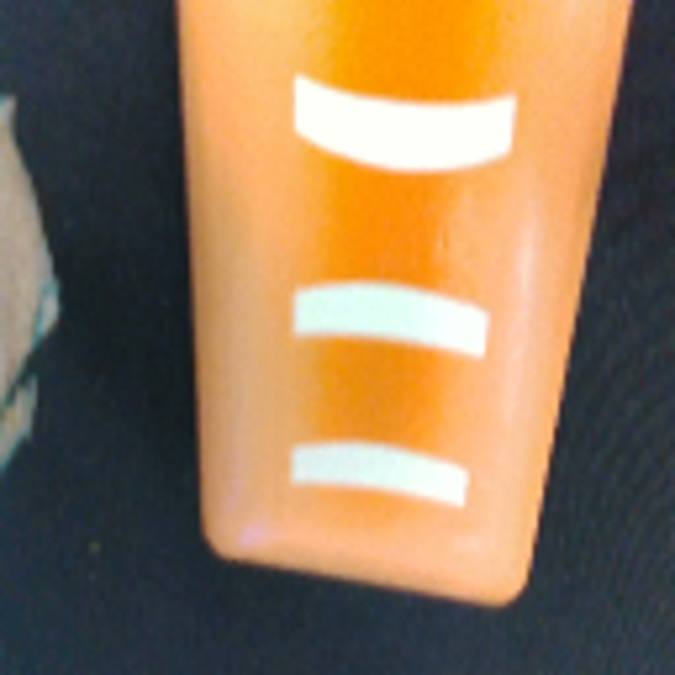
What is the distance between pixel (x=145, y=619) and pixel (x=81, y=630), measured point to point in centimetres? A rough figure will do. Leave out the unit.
1
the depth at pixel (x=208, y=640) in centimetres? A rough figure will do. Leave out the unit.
11
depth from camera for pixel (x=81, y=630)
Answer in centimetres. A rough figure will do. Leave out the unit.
11
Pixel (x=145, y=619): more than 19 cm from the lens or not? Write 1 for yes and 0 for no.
0
